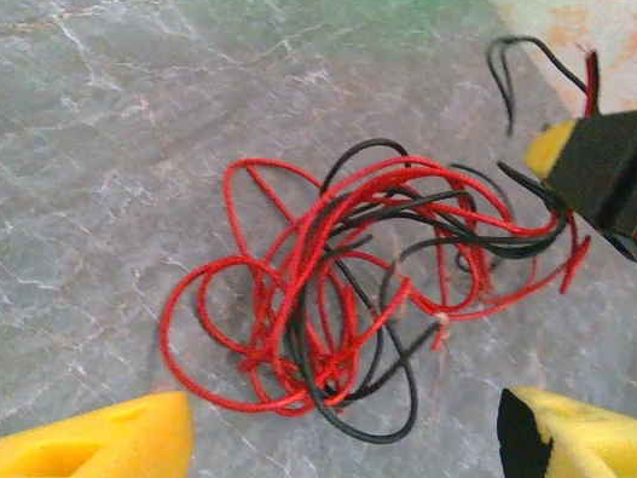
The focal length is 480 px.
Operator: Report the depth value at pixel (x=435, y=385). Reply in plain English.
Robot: Looking through the camera, pixel (x=435, y=385) is about 26 cm away.
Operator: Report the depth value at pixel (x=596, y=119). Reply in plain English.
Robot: Looking through the camera, pixel (x=596, y=119) is about 23 cm away.
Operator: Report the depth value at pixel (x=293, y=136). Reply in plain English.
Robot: Looking through the camera, pixel (x=293, y=136) is about 29 cm away.
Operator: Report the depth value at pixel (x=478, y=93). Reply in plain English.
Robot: Looking through the camera, pixel (x=478, y=93) is about 44 cm away.
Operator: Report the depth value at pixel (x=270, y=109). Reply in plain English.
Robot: Looking through the camera, pixel (x=270, y=109) is about 29 cm away.
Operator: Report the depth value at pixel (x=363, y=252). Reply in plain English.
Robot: Looking through the camera, pixel (x=363, y=252) is about 27 cm away.
